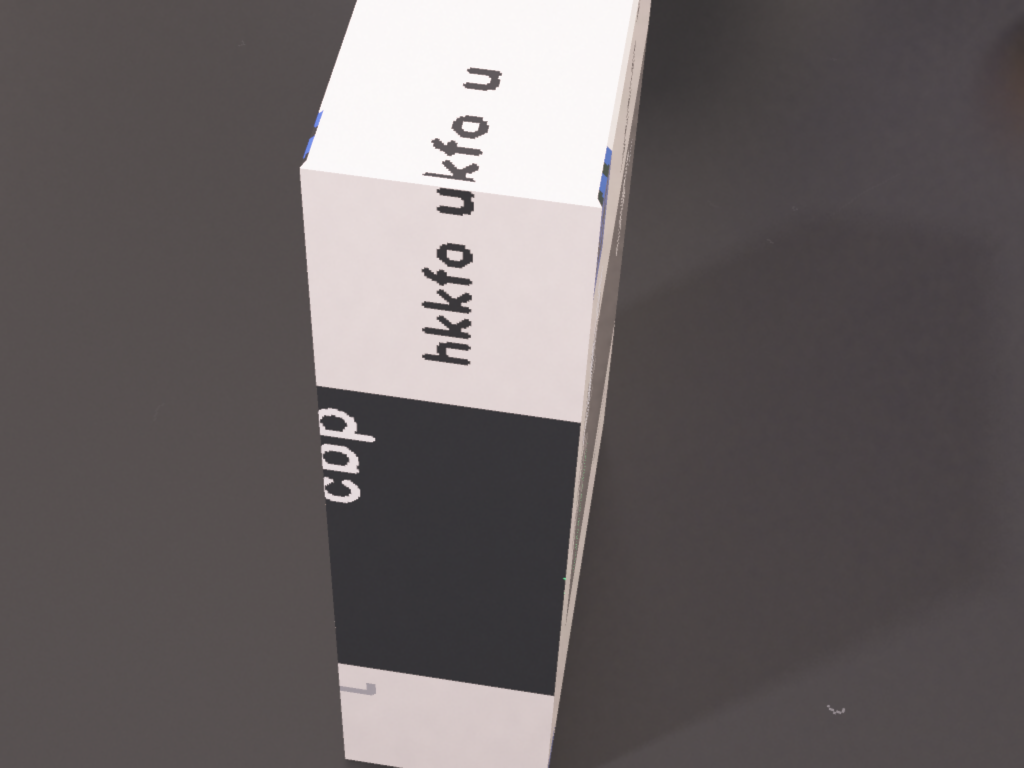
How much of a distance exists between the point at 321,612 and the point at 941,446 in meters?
0.148

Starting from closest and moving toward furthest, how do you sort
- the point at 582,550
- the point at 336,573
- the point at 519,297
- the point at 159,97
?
the point at 519,297
the point at 336,573
the point at 582,550
the point at 159,97

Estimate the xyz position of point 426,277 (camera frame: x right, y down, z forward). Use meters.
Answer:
(-0.012, -0.015, 0.249)

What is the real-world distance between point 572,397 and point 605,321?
59 millimetres

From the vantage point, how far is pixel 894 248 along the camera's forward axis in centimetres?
45.8

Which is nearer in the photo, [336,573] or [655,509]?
[336,573]

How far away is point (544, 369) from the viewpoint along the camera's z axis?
260 mm

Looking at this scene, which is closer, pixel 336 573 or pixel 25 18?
pixel 336 573

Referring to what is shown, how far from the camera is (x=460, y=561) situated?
0.984 ft

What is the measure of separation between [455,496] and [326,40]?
25.1 cm

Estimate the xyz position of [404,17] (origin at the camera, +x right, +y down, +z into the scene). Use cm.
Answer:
(-1.5, -5.3, 25.7)

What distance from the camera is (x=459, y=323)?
255 mm

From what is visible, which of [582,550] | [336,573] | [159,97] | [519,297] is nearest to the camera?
[519,297]

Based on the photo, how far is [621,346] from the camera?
433 millimetres

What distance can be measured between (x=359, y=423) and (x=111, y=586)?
0.426 feet

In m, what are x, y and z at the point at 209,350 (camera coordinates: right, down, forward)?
(-0.072, -0.008, 0.428)

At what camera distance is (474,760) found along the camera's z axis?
1.149ft

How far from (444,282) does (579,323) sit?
0.065 ft

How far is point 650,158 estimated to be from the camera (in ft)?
1.566

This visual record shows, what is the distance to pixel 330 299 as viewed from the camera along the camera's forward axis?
0.256 m

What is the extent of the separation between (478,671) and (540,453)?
0.217ft

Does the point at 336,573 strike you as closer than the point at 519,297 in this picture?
No

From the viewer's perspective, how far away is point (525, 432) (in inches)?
10.69
